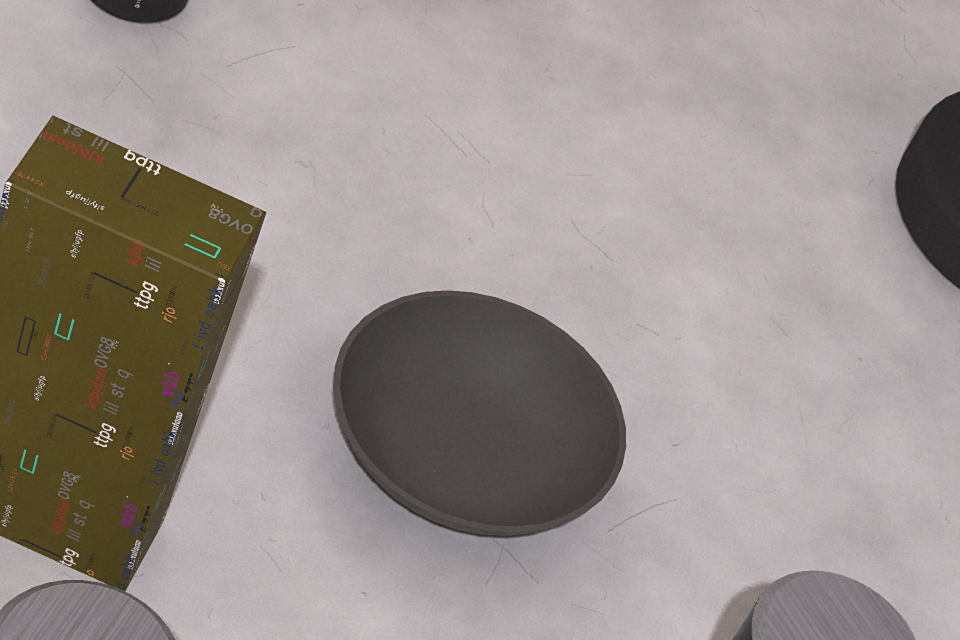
The bowl less wide than 5cm? Yes or no?
Answer: no
How far are the box at (x=107, y=341) and the bowl at (x=479, y=413) from each other? Tell me briefly.
Answer: 24.4cm or so.
ok so the bowl and the box, which one is further away from the camera in this shot
Answer in a sentence.
Answer: The bowl is the more distant one.
